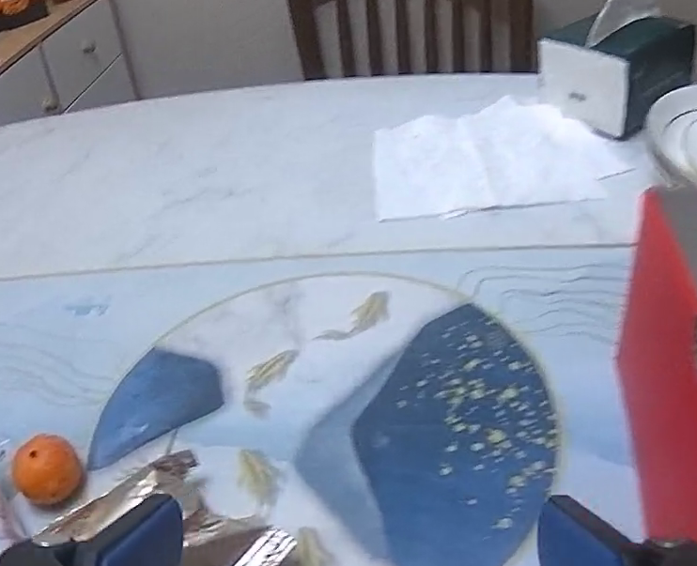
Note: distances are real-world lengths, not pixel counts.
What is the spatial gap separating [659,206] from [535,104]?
34.2 cm

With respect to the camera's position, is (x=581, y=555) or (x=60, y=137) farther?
(x=60, y=137)

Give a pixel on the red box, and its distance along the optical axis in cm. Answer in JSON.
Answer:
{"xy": [680, 416], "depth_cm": 24.3}

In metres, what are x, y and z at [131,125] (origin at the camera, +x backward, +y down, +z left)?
(-0.701, -0.168, 0.227)

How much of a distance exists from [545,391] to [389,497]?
10.2 cm

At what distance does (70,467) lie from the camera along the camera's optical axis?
1.075 feet

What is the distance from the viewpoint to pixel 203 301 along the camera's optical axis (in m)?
0.450

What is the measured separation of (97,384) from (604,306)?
307mm

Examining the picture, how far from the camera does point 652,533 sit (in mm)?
270

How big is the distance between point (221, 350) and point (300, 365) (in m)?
0.052

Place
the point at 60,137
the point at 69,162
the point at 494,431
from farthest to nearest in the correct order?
the point at 60,137 → the point at 69,162 → the point at 494,431

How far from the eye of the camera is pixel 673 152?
45.0 cm

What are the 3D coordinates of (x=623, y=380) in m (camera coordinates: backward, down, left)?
(-0.341, 0.049, -0.142)

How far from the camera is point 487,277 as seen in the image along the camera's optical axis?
0.432m

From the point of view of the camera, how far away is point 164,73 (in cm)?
139.4

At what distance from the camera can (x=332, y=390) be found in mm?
374

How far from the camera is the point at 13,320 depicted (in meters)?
0.464

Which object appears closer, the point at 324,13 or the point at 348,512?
the point at 348,512
